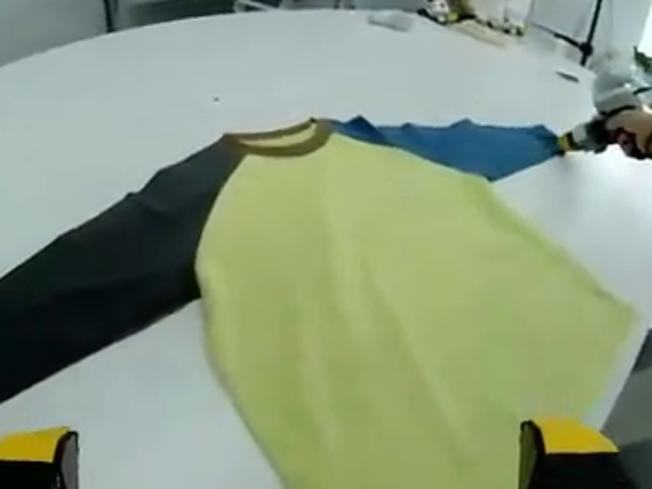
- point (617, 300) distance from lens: 0.333m
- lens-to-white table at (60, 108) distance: 0.472m
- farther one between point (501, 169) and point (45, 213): Point (501, 169)
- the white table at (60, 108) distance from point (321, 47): 0.542m
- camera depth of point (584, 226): 0.423m
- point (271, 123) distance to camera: 0.478m
